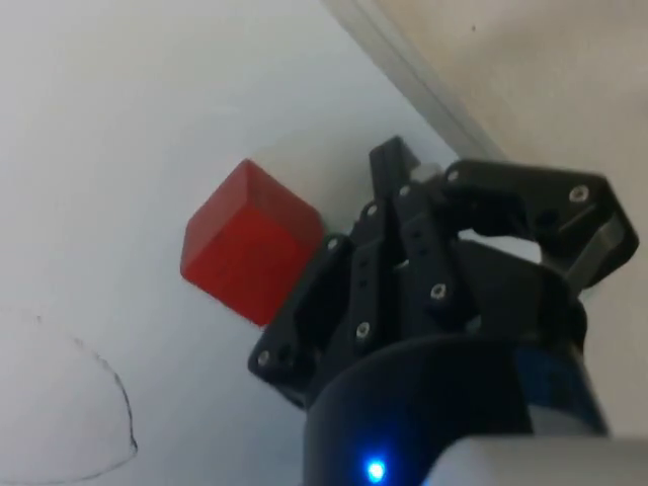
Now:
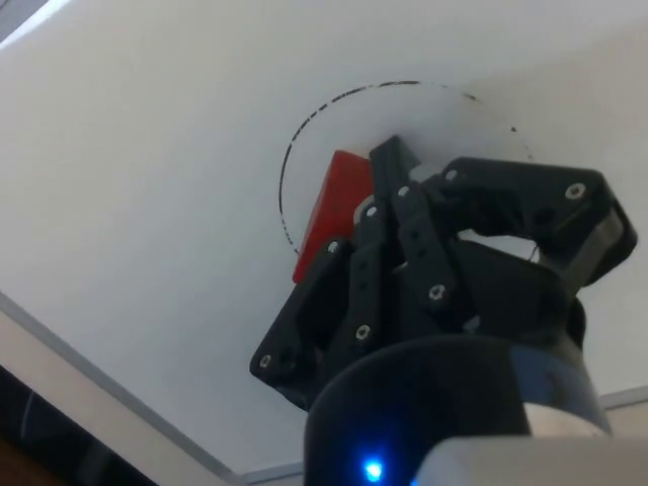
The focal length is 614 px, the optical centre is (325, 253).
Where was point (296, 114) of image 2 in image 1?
out of view
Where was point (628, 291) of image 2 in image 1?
[222, 404]
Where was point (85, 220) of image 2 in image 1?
out of view
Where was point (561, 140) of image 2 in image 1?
[83, 313]
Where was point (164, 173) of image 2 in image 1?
out of view
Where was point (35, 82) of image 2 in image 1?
out of view
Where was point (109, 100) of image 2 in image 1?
out of view
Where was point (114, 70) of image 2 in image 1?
out of view
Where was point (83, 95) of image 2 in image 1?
out of view
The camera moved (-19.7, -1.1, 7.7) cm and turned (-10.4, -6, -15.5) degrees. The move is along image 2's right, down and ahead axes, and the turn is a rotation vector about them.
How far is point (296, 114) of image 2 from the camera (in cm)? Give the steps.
In image 1: out of view, so can't triangulate
Estimated depth ≈ 28.7 cm
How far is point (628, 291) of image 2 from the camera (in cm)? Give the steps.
In image 1: (222, 404)
Lens distortion: small
With the camera's turn undone = (222, 404) rotated by (10.4, 6, 15.5) degrees = (268, 267)
Disparity in x = 268 - 628 = -360 px
Pixels from centre = 268 - 325 = -57 px
Depth = (focal length * move right - pixels from centre * move ahead) / disparity = (614 * (-19.7) - (-57) * 7.7) / (-360) = (-12095.8 - (-438.9)) / (-360) = -11656.9 / (-360) = 32.4 cm
